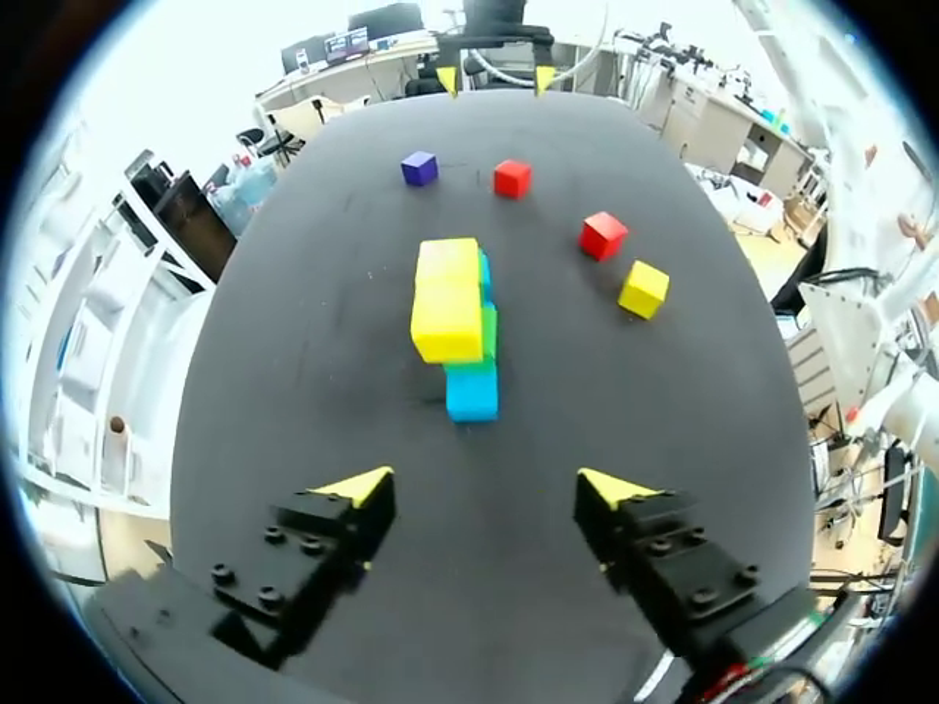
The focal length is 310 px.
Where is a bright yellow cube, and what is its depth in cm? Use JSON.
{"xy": [445, 260], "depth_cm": 15.7}
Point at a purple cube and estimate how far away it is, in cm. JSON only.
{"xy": [418, 169], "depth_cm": 29.8}
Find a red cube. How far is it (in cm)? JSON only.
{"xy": [605, 233], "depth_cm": 24.1}
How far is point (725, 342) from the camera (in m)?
0.228
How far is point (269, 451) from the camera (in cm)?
20.3
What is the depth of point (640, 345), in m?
0.230
